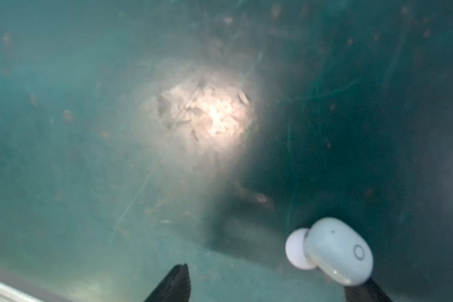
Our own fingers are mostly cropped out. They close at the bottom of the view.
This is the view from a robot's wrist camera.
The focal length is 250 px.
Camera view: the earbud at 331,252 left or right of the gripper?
Right.
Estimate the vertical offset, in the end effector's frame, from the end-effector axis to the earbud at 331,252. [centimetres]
Up 2.1 cm.
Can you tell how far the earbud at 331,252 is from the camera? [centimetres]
8.0 cm.
